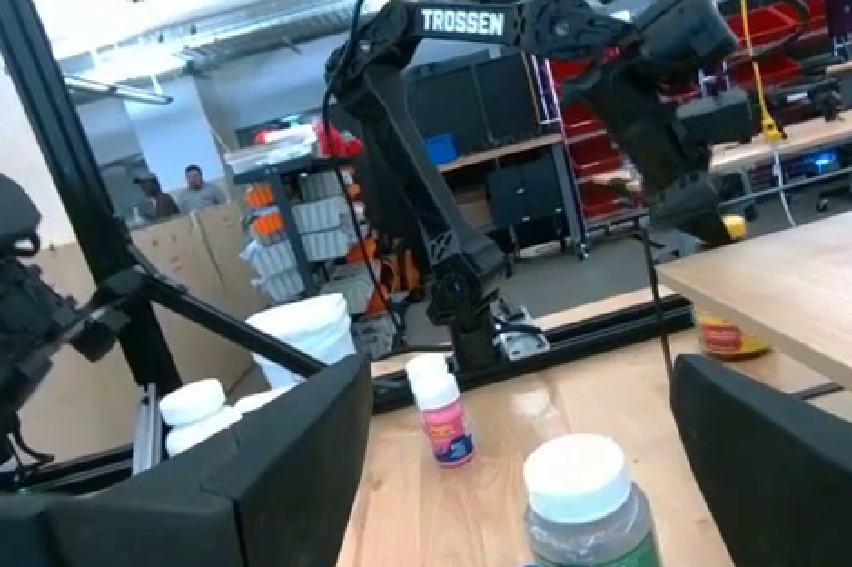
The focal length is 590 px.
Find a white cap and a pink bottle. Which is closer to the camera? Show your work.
White cap: at (576, 473), depth ≈ 27.6 cm
Pink bottle: at (431, 380), depth ≈ 52.9 cm
Comparison: 27.6 < 52.9
Closer to the camera: white cap
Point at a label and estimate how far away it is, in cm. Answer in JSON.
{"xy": [458, 20], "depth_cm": 57.4}
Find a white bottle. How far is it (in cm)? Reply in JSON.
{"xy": [197, 411], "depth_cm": 49.4}
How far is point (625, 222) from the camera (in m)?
4.136
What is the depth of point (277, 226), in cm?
262.3
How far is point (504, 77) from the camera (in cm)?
420.3
